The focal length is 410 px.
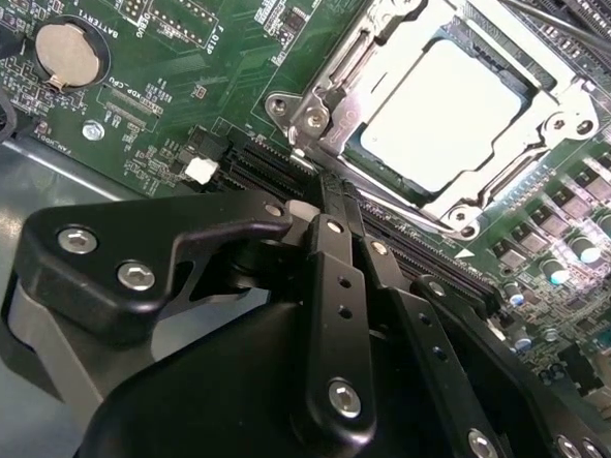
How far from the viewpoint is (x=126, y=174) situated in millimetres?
160

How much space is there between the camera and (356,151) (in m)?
0.15

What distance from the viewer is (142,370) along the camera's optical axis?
6.2cm

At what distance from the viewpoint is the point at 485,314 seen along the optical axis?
7.40 inches

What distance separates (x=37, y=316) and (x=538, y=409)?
97mm

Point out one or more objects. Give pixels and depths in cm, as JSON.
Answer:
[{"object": "green motherboard", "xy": [221, 68], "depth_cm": 13.6}, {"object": "cpu cover", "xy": [567, 103], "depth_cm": 13.8}, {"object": "thin lever rod", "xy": [551, 22], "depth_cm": 12.5}]

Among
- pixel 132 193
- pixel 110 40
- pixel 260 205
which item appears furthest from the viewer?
pixel 132 193

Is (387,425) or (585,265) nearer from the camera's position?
(387,425)

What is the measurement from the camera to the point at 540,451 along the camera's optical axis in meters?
0.08

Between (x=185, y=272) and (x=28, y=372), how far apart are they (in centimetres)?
3.5

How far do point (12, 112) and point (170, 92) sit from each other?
51mm

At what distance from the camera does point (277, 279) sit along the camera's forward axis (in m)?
0.11

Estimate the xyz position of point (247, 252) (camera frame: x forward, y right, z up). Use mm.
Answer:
(104, -15, -6)

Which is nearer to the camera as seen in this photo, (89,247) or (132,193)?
(89,247)

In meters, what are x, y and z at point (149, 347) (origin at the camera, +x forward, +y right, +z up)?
(0.071, -0.027, -0.021)

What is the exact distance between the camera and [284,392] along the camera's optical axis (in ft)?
0.22

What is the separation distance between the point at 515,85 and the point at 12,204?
0.18m

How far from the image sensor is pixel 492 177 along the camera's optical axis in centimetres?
15.3
